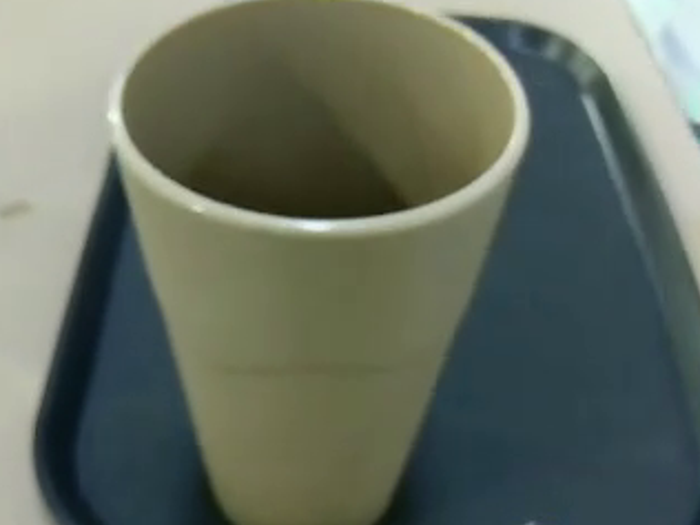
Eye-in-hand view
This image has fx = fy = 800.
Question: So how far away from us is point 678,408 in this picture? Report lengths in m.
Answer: About 0.308 m

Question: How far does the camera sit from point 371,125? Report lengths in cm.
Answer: About 21.1 cm

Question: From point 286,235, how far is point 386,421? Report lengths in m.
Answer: About 0.078 m

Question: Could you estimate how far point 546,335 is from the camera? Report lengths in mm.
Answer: About 328 mm

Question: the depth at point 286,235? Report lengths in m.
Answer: About 0.135 m

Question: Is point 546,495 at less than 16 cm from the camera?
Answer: No

